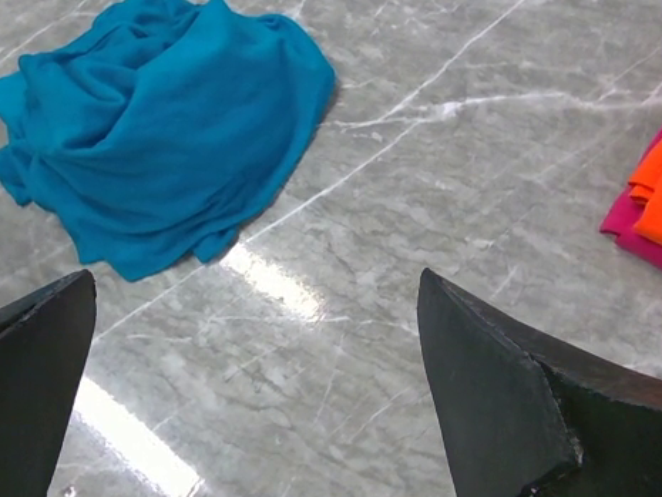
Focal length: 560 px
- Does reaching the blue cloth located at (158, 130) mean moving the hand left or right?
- Left
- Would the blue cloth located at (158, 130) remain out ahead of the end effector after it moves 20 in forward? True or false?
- False
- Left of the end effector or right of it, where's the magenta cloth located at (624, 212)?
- Right
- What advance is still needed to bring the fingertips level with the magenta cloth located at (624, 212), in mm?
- Approximately 141 mm
